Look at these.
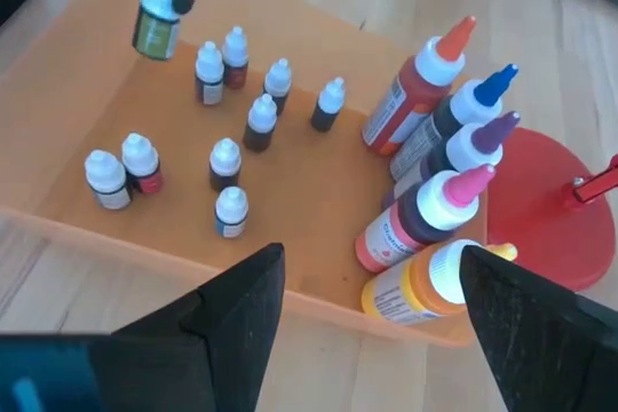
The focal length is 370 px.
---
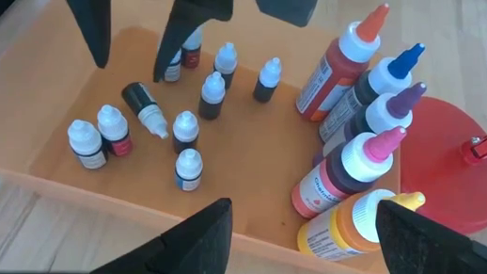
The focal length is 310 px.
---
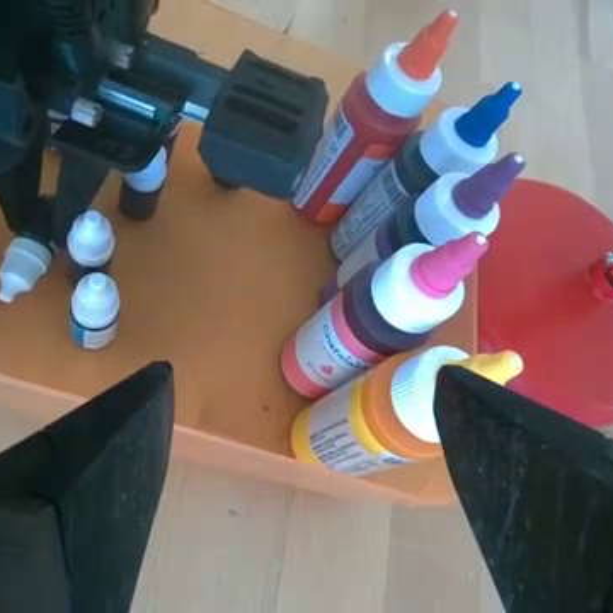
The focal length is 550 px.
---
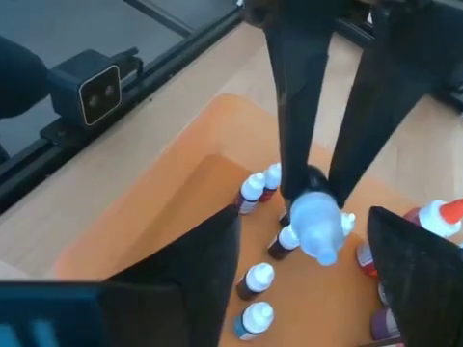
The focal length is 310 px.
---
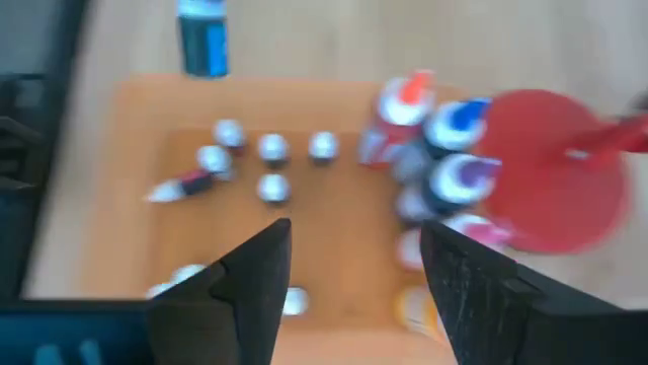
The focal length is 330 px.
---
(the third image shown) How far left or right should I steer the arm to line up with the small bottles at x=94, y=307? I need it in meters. left: 0.068
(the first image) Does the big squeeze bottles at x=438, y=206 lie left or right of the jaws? right
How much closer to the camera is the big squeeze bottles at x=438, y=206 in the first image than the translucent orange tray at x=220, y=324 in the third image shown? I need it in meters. 0.077
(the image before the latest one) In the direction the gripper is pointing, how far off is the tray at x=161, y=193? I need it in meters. 0.143
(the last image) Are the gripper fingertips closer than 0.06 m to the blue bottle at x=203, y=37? No
